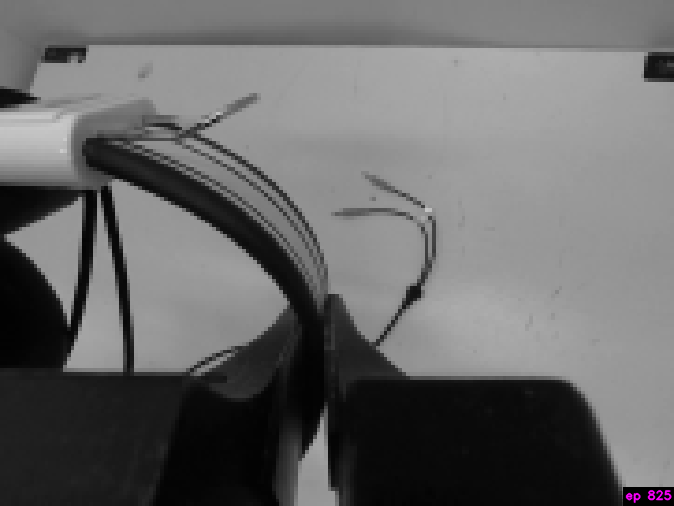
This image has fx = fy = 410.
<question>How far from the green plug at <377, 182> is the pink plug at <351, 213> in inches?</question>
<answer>2.0</answer>
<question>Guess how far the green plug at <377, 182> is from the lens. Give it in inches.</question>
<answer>20.5</answer>
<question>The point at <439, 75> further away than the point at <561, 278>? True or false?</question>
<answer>True.</answer>
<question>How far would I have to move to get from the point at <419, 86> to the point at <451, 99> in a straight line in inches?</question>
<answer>1.8</answer>
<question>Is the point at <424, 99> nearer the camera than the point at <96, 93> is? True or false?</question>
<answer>True.</answer>
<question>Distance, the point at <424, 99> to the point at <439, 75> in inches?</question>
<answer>1.5</answer>
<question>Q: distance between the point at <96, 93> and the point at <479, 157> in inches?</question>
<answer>25.9</answer>
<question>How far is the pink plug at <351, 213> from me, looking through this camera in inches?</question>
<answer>20.5</answer>
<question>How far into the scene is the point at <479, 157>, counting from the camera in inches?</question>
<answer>19.3</answer>
